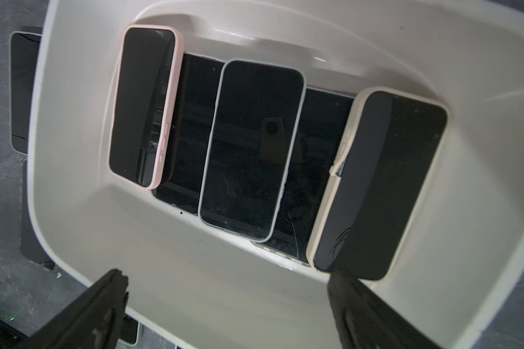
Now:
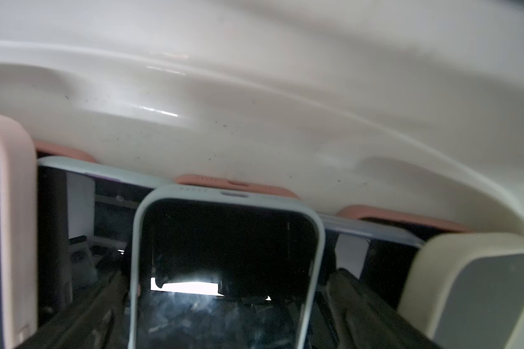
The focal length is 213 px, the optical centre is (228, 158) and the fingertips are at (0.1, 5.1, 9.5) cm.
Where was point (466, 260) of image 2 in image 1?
[370, 93]
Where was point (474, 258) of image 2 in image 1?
[374, 91]
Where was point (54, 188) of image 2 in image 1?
[185, 64]
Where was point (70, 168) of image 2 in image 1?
[195, 54]
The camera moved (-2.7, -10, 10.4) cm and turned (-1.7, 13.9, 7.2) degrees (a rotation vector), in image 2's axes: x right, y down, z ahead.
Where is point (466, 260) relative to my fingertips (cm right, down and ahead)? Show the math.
Same point in image 1: (370, 93)
Lens distortion: small
Without the rotation = (370, 93) rotated by (1.7, -13.9, -7.2) degrees = (297, 81)
Parallax in y = 81 − 260 = -179 px
Pixels from centre = 81 − 158 = -77 px
Depth = (focal length × move down − pixels from centre × move ahead) ÷ parallax = (213 × (-10) − (-77) × 10.4) ÷ (-179) = (-2130 − (-800.8)) ÷ (-179) = -1329.2 ÷ (-179) = 7.4 cm
Right of the camera ≈ 8.3 cm
Down from the camera ≈ 3.3 cm
From the fingertips = (right, down, depth) − fingertips = (8.3, 3.3, 7.4) − (0.1, 5.1, 9.5) = (8.2, -1.8, -2.1) cm
Would closing now pinch that exact spot? no
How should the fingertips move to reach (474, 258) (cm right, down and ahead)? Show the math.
Same point in image 1: (374, 91)
Lens distortion: small, but non-square pixels can throw off triangulation
Estimated depth ≈ 8.2 cm
Right of the camera ≈ 9.5 cm
Down from the camera ≈ 3.6 cm
From the fingertips = (right, down, depth) − fingertips = (9.5, 3.6, 8.2) − (0.1, 5.1, 9.5) = (9.4, -1.5, -1.3) cm
Would closing now pinch that exact spot? no
